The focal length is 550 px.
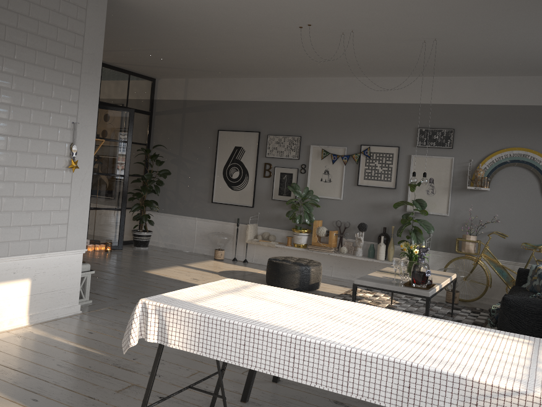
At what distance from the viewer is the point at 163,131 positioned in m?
9.79

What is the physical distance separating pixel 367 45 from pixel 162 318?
15.0ft

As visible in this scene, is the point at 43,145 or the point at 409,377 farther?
the point at 43,145

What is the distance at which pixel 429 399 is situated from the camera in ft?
6.58

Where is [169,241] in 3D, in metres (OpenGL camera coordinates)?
(-1.78, -0.67, -9.71)

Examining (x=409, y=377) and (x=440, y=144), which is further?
(x=440, y=144)

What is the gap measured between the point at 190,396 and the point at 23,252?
6.55 feet

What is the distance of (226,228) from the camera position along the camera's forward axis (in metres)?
9.16

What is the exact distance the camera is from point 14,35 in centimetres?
421

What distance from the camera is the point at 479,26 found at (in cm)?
508

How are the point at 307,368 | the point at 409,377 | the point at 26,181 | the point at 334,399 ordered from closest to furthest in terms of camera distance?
1. the point at 409,377
2. the point at 307,368
3. the point at 334,399
4. the point at 26,181

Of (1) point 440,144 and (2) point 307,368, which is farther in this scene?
(1) point 440,144

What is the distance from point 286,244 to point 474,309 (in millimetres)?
2867

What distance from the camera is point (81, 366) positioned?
3.85 metres

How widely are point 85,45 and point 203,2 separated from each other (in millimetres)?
1161

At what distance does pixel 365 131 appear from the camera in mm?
8029

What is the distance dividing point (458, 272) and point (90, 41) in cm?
504

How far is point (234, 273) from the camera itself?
7.84m

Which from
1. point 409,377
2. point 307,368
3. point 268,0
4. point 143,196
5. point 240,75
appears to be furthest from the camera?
point 143,196

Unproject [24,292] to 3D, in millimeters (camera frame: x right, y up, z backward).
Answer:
(-2053, -740, -4607)

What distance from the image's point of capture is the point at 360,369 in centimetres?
213

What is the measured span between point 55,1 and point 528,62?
5.11 meters

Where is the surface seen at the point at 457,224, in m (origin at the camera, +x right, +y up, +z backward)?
(2.53, -0.28, -7.43)
